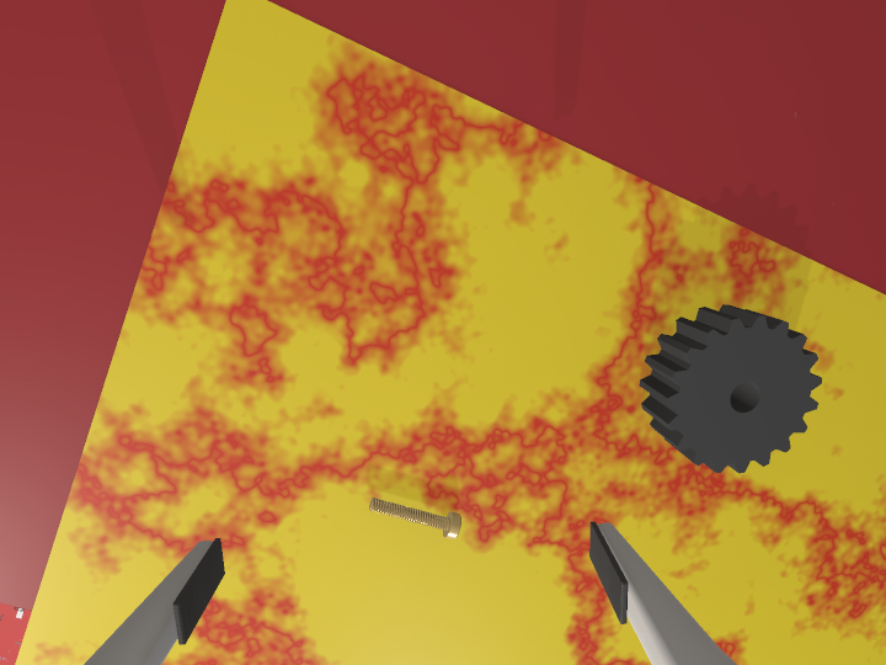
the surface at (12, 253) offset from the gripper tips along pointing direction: 36mm.
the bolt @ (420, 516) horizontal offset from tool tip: 3mm to the right.
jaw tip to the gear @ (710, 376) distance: 117mm.
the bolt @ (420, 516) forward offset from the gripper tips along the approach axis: 46mm.
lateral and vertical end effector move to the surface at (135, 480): 96mm to the left, 1mm up.
